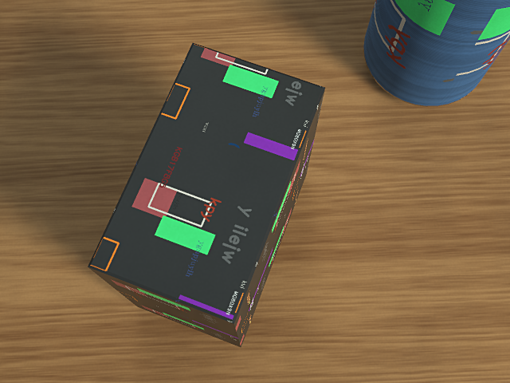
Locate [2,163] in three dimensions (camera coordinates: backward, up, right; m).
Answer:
(-0.267, 0.012, -0.105)

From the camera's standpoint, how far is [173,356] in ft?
0.80

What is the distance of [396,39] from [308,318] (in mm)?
110

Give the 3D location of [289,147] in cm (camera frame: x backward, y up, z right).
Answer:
(-18.4, 1.3, 1.0)

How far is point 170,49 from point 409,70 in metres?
0.10

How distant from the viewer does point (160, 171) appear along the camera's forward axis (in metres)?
0.18

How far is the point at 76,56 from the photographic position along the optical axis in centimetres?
28.2

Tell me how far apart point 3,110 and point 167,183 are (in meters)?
0.13

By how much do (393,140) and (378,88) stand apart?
0.080ft

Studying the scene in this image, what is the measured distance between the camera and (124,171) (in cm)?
26.6

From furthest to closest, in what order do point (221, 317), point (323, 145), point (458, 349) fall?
point (323, 145) → point (458, 349) → point (221, 317)

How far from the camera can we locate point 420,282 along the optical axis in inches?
9.87

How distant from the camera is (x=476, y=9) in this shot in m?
0.20

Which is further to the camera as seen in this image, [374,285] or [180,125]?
[374,285]

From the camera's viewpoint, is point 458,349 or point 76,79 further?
point 76,79

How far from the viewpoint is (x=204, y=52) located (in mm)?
194

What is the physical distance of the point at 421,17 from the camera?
0.22 metres
